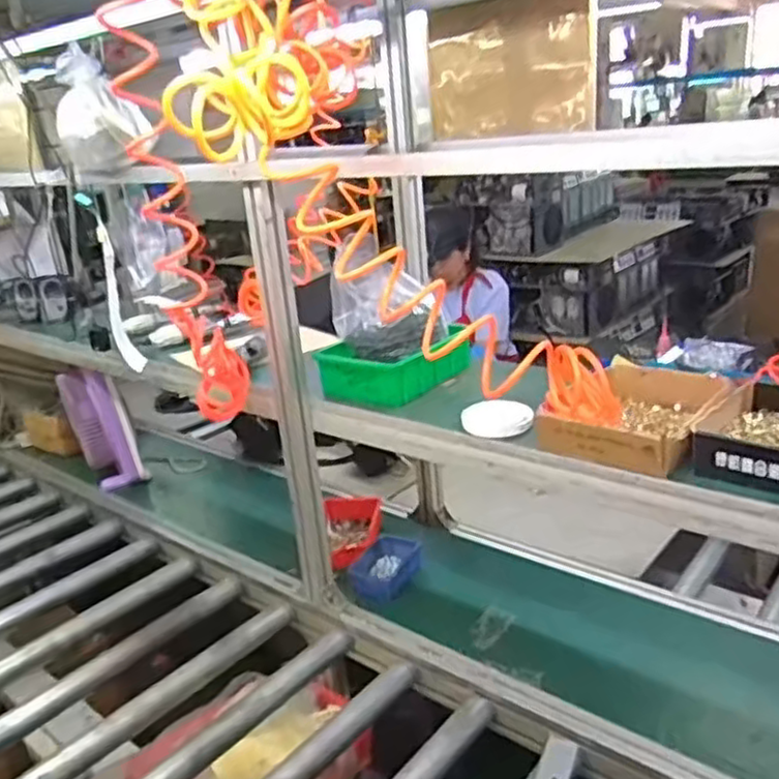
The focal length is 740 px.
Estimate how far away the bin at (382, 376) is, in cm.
127.0
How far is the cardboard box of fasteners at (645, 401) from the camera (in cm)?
98.0
